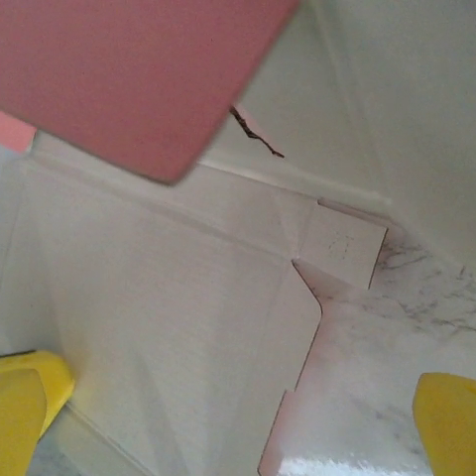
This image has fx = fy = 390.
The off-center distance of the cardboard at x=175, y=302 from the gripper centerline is 0.03 m to the left.
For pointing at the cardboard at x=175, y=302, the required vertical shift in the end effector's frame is down.
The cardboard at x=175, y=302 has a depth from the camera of 0.19 m.
